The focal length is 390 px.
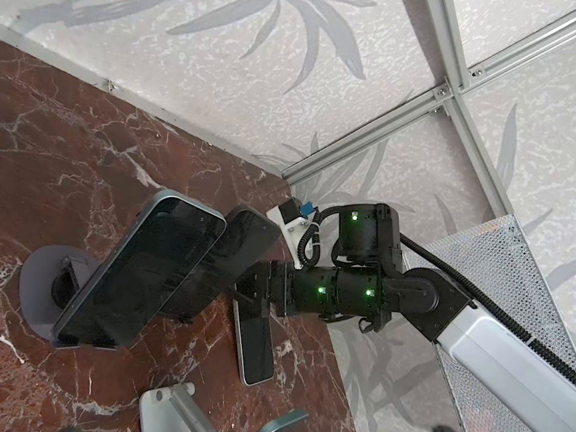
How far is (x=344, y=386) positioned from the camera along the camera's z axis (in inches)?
31.62

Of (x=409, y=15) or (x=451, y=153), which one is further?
(x=451, y=153)

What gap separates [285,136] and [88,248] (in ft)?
1.633

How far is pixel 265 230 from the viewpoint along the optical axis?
39.0cm

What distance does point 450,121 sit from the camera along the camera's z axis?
0.787m

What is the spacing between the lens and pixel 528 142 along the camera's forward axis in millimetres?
723

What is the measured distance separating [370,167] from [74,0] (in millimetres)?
616

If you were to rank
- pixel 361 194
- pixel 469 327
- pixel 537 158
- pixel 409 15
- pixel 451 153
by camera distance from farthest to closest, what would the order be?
1. pixel 361 194
2. pixel 451 153
3. pixel 537 158
4. pixel 409 15
5. pixel 469 327

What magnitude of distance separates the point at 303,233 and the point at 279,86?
0.267 m

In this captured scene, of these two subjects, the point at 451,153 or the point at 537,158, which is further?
the point at 451,153

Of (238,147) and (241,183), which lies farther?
(238,147)

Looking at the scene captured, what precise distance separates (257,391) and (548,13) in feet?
2.397

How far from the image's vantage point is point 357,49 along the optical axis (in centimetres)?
62.9

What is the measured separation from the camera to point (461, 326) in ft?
1.323

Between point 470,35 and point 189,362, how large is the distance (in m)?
0.648

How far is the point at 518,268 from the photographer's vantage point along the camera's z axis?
0.608 meters

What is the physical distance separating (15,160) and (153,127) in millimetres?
212

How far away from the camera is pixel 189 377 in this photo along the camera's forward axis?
424 mm

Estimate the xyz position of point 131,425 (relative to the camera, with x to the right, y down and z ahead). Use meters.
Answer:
(-0.147, 0.182, 0.343)

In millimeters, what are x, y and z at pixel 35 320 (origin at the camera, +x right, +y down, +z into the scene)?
(-209, 81, 301)

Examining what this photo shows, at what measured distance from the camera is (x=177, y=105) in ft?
1.988

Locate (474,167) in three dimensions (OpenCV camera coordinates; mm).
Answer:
(344, -83, 757)

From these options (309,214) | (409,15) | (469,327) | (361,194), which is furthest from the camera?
(361,194)
